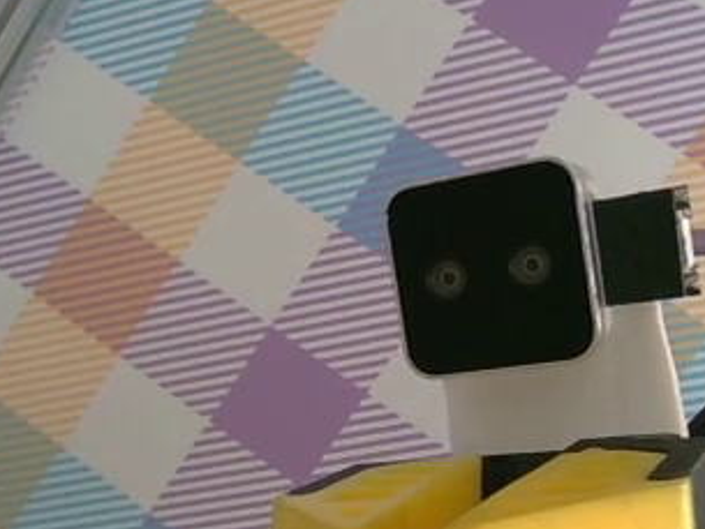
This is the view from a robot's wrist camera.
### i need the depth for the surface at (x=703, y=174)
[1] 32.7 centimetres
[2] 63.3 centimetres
[2]

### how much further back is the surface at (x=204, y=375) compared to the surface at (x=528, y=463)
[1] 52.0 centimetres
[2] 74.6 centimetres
[1]

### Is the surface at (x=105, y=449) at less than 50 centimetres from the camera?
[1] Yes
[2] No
[2]

